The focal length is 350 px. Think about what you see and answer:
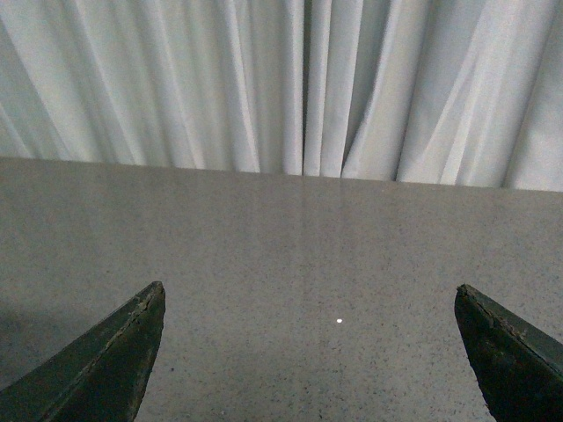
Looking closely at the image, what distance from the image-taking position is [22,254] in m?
0.500

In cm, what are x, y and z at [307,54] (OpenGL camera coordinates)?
(4.1, 25.9, -56.1)

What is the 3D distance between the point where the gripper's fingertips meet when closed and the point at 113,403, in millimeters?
54

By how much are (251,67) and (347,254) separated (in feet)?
1.192

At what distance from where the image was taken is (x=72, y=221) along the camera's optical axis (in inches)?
22.53

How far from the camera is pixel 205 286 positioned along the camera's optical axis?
440mm

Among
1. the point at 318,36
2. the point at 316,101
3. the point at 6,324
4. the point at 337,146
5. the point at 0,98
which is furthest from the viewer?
the point at 0,98

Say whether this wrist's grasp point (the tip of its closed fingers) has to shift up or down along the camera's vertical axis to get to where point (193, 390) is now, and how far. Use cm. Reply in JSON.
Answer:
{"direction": "down", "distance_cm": 14.1}

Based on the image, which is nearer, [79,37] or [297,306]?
[297,306]

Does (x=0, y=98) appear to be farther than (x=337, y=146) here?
Yes

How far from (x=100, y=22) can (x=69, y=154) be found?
310mm

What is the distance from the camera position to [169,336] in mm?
376

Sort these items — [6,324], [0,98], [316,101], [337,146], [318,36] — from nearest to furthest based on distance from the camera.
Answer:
[6,324], [318,36], [316,101], [337,146], [0,98]

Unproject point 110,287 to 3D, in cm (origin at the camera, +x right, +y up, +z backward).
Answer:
(-21.7, -9.2, -44.0)

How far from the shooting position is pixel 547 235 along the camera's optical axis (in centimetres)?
50.6

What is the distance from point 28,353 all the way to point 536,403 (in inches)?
17.40

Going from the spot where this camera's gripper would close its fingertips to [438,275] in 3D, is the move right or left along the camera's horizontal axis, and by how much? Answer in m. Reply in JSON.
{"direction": "right", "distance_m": 0.191}

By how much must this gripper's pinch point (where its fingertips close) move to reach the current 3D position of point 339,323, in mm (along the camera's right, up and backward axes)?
(55, -96, -284)

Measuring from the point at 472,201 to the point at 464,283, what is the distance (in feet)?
0.720

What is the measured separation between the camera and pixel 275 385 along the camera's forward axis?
326 millimetres

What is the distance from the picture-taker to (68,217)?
1.914 feet

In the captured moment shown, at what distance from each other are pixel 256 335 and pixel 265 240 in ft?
0.559

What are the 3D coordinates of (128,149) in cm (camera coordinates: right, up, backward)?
(-32.9, 14.1, -75.1)

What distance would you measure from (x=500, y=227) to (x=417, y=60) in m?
0.286

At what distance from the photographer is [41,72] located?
0.691 meters

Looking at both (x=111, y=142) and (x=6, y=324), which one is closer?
(x=6, y=324)

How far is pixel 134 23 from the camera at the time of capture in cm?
61.1
